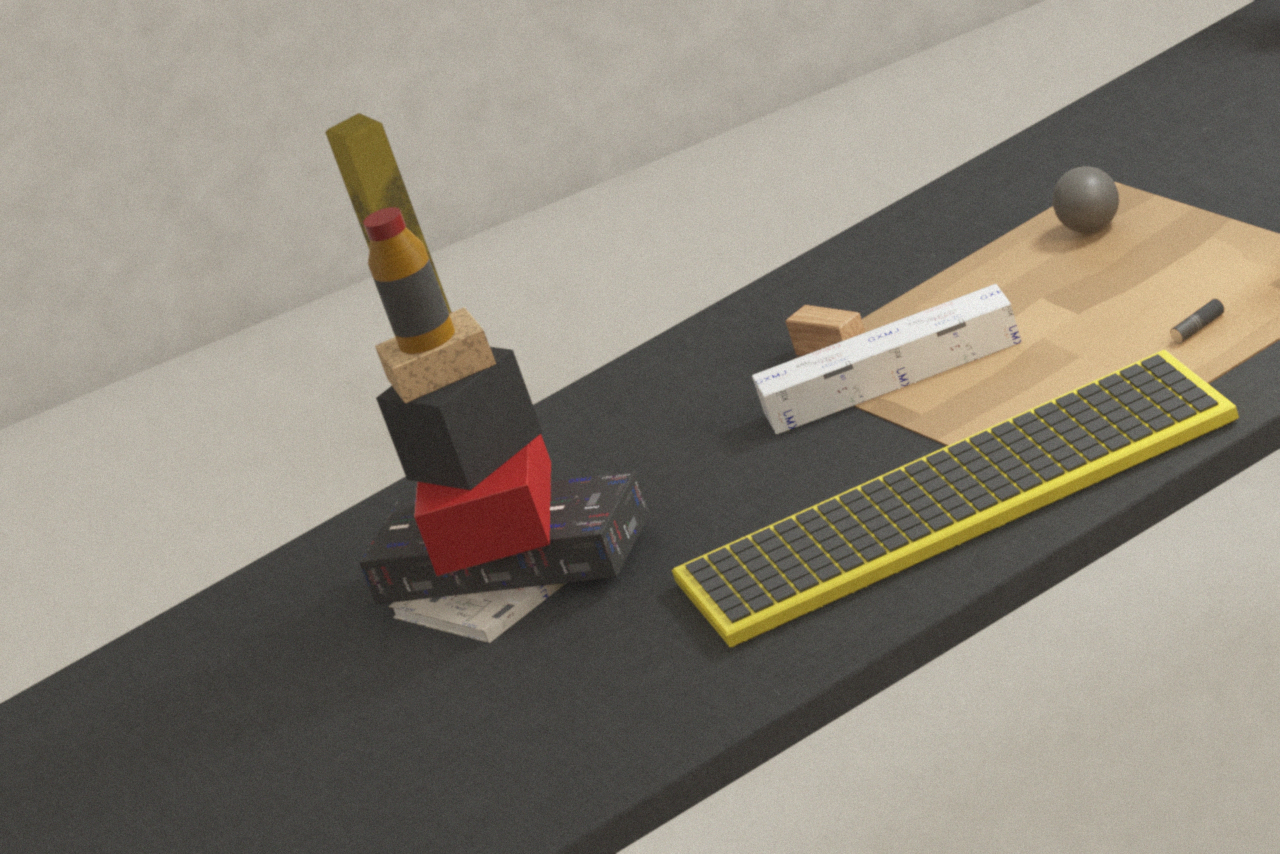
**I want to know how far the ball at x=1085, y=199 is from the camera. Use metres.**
3.59

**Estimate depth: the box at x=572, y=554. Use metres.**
3.32

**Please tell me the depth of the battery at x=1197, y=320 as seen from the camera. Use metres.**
3.40

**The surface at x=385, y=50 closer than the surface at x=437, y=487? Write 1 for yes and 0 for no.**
0

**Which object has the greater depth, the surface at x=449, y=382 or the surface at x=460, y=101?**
surface at x=460, y=101

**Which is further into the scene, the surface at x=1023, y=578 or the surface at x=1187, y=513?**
surface at x=1187, y=513

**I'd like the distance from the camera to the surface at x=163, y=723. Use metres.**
3.37

